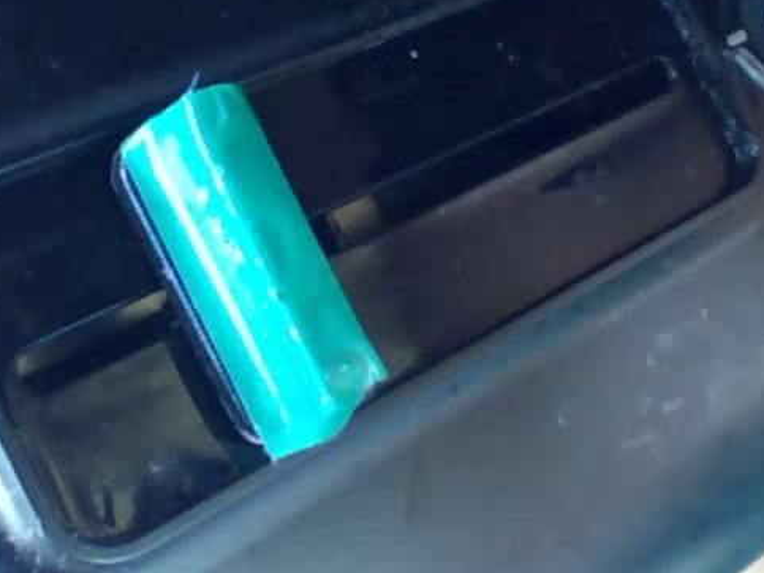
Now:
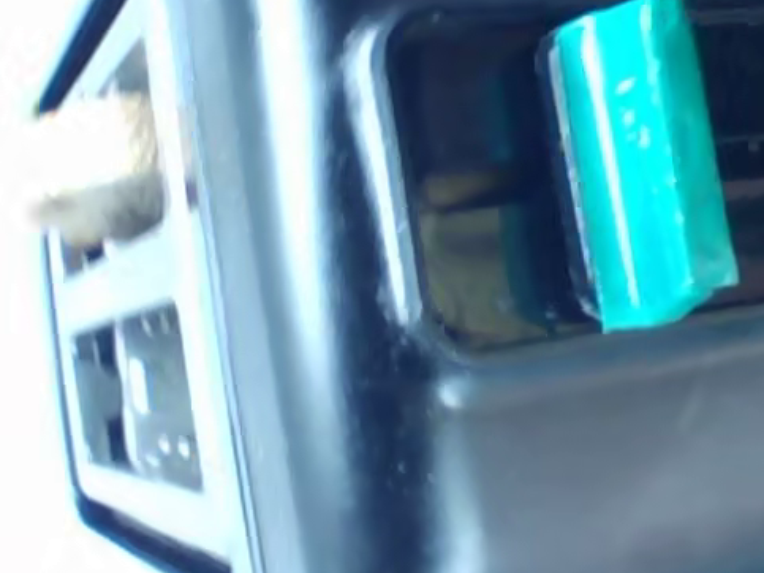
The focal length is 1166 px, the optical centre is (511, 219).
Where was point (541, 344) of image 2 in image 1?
[205, 502]
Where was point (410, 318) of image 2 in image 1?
[35, 538]
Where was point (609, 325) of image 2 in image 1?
[275, 454]
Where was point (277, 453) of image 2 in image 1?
out of view
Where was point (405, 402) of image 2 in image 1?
out of view
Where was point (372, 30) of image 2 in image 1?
out of view
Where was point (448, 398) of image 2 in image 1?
out of view
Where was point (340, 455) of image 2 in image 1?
out of view
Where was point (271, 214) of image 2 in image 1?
out of view
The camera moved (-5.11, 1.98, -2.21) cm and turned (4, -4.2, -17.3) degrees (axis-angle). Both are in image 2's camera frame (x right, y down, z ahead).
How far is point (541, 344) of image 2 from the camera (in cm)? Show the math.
In image 1: (205, 502)
Lens distortion: small
Corrected for the turn = (205, 502) rotated by (-4, 4.2, 17.3) degrees = (208, 491)
Shift in x = 208 - 541 = -333 px
Pixels from centre = 208 - 511 = -303 px
Depth = (focal length * move right - pixels from centre * move ahead) / shift = (1166 * (-5.11) - (-303) * (-2.21)) / (-333) = (-5958.26 - 669.63) / (-333) = -6627.89 / (-333) = 19.9 cm
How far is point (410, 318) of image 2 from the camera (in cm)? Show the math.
In image 1: (35, 538)
Lens distortion: small
Corrected for the turn = (35, 538) rotated by (-4, 4.2, 17.3) degrees = (40, 472)
Shift in x = 40 - 410 = -370 px
Pixels from centre = 40 - 511 = -471 px
Depth = (focal length * move right - pixels from centre * move ahead) / shift = (1166 * (-5.11) - (-471) * (-2.21)) / (-370) = (-5958.26 - 1040.91) / (-370) = -6999.17 / (-370) = 18.9 cm
